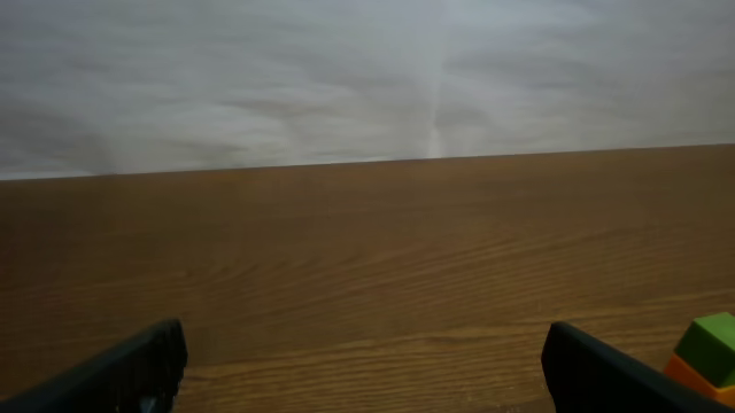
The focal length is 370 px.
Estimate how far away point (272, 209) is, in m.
0.505
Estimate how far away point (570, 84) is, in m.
0.651
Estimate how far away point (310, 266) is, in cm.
40.4
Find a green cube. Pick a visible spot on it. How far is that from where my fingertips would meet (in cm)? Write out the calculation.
Where the fingertips would meet: pixel (361, 344), depth: about 9.7 cm
Green cube: pixel (705, 349), depth: about 20.8 cm
Forward = object depth - fingertip depth = 20.8 - 9.7 = 11.1 cm
Right of the fingertips: about 19.4 cm
Down from the fingertips: about 4.4 cm
Total distance = sqrt(forward^2 + right^2 + down^2) = sqrt(11.1^2 + 19.4^2 + 4.4^2) = 22.8 cm
